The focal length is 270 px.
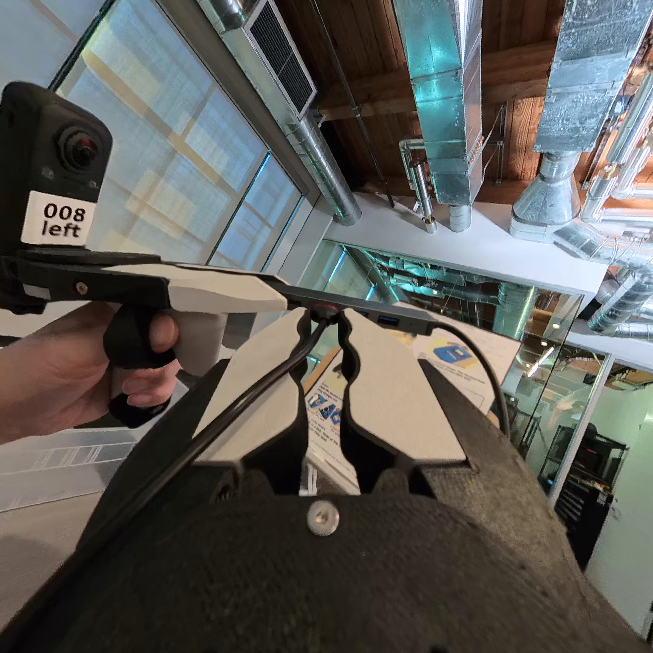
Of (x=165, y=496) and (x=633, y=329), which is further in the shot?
(x=633, y=329)

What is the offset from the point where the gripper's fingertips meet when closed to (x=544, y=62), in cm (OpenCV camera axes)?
(138.0, -166.3, 158.9)

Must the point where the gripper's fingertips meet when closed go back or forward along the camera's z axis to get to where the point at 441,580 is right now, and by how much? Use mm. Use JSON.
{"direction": "back", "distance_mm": 103}

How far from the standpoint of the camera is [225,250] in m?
3.213

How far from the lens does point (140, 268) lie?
0.471 ft

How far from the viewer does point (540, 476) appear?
421.3 cm

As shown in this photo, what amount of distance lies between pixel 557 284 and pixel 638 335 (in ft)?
3.694

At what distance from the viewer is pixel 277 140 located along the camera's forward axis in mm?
3125

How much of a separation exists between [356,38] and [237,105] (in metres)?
1.231

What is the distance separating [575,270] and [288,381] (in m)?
3.119

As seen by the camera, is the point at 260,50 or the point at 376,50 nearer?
the point at 260,50

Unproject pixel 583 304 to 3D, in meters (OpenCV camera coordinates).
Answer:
(2.277, -0.191, 2.428)

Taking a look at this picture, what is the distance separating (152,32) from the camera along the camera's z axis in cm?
211.9

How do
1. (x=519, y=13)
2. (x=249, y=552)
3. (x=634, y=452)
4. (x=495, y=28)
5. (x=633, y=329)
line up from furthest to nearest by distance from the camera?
(x=634, y=452)
(x=633, y=329)
(x=495, y=28)
(x=519, y=13)
(x=249, y=552)

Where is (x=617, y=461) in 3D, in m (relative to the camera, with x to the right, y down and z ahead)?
(4.175, 1.937, 3.936)

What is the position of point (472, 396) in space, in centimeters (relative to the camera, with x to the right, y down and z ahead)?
(23.8, 11.3, 44.7)

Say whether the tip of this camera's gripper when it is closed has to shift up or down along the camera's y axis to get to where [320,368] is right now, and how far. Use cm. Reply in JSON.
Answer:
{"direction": "down", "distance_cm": 9.4}

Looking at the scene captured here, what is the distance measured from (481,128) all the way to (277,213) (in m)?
2.381

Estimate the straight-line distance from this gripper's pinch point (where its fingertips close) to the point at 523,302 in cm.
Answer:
449.3

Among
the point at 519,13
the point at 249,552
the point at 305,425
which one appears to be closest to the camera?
the point at 249,552

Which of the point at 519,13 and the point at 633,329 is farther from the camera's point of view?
the point at 633,329

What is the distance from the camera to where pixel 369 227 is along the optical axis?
11.522ft

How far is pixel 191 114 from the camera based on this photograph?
2494 millimetres

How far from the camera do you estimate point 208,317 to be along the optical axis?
14.2 cm

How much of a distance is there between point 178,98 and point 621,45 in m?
2.935

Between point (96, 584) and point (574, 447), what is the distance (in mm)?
4166

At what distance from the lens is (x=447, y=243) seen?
293.8 centimetres
